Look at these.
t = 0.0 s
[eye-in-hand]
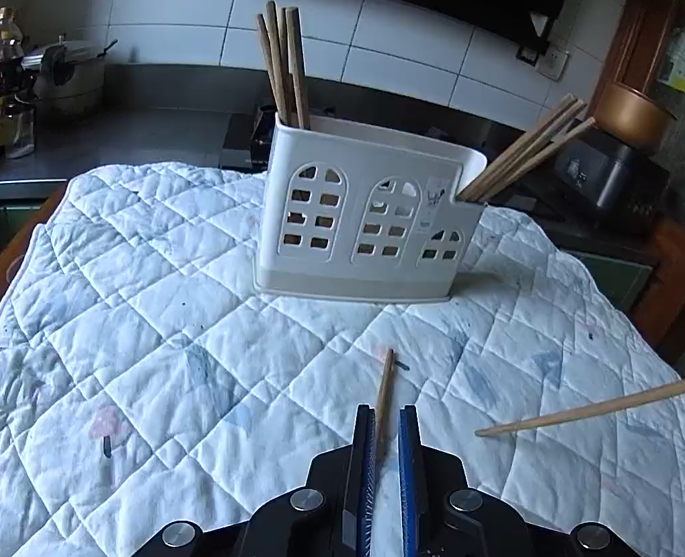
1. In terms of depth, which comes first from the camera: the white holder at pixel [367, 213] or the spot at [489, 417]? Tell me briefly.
The spot at [489, 417].
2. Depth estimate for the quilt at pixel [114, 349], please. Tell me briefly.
Maybe 26 centimetres.
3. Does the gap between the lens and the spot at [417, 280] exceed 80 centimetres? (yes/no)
No.
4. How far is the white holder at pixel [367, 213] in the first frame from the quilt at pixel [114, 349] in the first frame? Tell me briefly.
The distance is about 22 centimetres.
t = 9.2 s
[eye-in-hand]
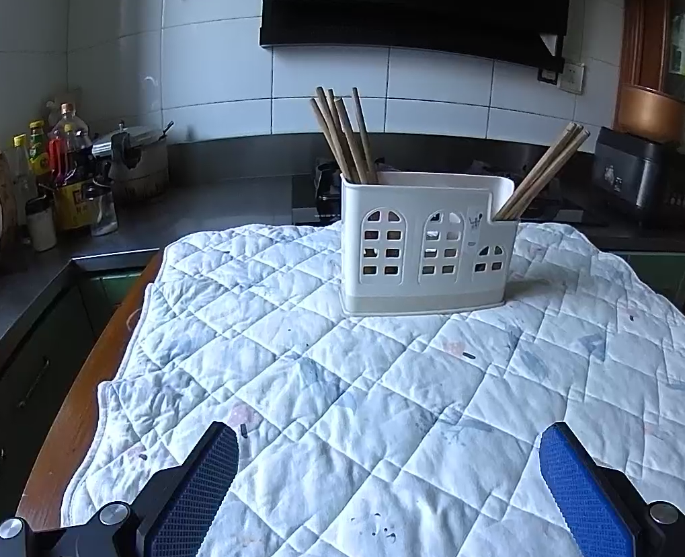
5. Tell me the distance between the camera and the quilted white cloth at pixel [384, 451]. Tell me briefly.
Its depth is about 28 centimetres.
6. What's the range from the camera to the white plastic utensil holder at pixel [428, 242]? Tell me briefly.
I'd estimate 41 centimetres.
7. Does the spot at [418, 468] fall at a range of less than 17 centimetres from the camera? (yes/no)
No.
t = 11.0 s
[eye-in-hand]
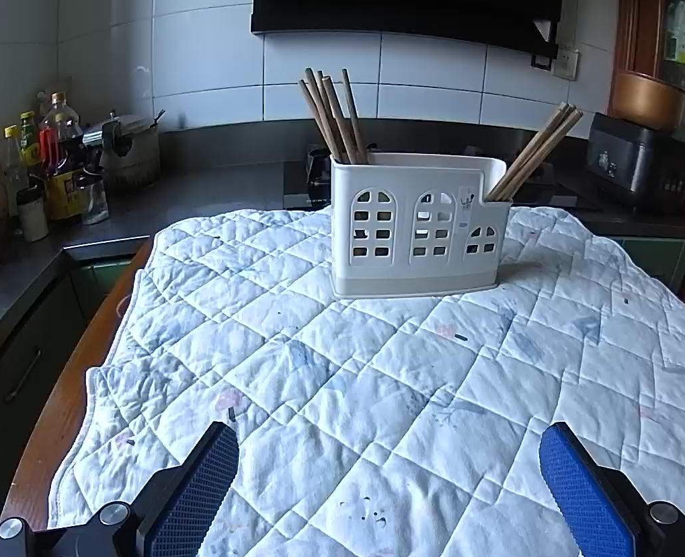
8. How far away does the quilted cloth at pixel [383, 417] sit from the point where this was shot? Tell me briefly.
It's 29 centimetres away.
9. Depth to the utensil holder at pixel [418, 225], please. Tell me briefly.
Roughly 40 centimetres from the viewpoint.
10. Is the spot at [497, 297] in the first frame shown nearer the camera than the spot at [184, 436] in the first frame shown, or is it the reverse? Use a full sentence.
The closer one is the spot at [184, 436] in the first frame shown.
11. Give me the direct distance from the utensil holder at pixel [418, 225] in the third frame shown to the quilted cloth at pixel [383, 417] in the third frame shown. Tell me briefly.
Estimated: 20 centimetres.
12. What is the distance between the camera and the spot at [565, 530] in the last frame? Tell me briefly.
19 centimetres, roughly.
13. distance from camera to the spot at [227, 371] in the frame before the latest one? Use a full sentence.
The camera is 36 centimetres from the spot at [227, 371] in the frame before the latest one.
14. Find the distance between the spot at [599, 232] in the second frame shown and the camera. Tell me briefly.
It's roughly 81 centimetres from the lens.
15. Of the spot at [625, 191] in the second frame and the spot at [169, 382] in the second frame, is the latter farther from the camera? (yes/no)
No.
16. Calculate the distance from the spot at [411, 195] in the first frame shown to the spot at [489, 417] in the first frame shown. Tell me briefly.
Just about 18 centimetres.
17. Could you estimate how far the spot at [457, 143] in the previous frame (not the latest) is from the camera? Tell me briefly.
Somewhere near 117 centimetres.
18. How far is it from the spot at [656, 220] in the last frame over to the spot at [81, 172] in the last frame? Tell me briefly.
Around 136 centimetres.
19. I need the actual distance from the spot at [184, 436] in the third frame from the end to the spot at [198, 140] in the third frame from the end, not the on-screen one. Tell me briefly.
Close to 66 centimetres.
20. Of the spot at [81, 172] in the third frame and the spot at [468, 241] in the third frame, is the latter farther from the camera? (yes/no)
No.
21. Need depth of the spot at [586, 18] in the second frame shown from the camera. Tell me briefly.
Maybe 101 centimetres.
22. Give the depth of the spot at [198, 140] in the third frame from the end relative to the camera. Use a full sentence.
The spot at [198, 140] in the third frame from the end sits about 74 centimetres away.
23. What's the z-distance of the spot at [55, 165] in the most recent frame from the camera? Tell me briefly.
71 centimetres.
